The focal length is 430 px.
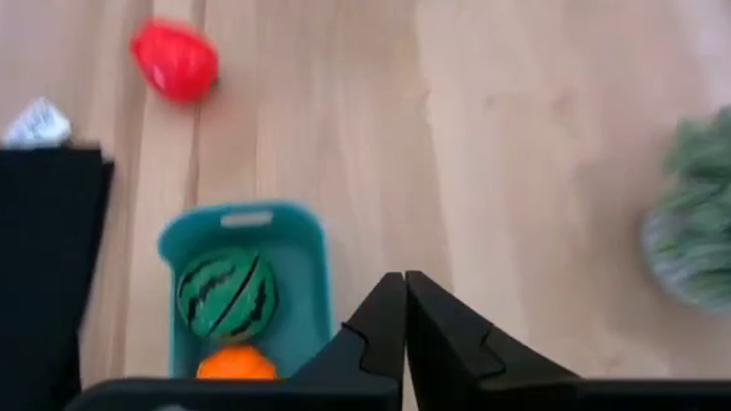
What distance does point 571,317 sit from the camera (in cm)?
29.9

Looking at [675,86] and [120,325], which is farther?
[675,86]

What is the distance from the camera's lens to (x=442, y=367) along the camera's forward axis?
0.070 m

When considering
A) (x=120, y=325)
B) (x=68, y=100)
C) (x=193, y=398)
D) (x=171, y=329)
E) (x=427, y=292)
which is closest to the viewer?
(x=193, y=398)

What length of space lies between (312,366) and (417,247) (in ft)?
0.844

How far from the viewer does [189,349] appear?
10.67 inches

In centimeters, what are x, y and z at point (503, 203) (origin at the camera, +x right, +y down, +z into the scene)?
(10.4, -0.1, 32.5)

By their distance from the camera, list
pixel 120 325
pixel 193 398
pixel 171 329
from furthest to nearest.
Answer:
pixel 120 325 → pixel 171 329 → pixel 193 398

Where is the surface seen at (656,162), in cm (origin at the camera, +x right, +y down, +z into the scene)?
(22.7, -3.4, 33.7)

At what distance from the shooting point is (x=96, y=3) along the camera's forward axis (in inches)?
14.93

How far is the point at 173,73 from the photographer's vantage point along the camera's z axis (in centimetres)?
31.5

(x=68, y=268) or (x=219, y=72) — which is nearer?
(x=68, y=268)

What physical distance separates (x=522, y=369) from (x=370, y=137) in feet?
0.960

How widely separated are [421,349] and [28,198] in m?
0.337

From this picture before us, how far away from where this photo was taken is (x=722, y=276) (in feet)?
0.748

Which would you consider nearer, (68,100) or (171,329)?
(171,329)

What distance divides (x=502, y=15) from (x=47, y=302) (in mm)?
418

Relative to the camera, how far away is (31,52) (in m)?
0.362

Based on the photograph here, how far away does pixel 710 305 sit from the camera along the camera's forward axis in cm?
24.7

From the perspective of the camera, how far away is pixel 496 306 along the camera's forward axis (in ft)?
0.986

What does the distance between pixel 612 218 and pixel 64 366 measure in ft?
1.304

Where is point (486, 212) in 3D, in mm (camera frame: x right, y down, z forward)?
(90, 6, 322)

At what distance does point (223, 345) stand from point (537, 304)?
21.6cm
